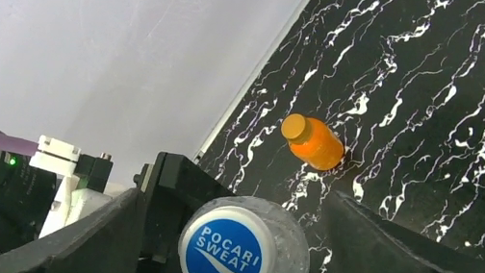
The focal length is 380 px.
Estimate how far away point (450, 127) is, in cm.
52.0
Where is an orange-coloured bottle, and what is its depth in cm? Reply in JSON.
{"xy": [312, 140], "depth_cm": 54.0}
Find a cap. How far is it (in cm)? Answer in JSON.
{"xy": [226, 248], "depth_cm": 11.7}
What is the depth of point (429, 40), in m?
0.581
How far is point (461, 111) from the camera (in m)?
0.518
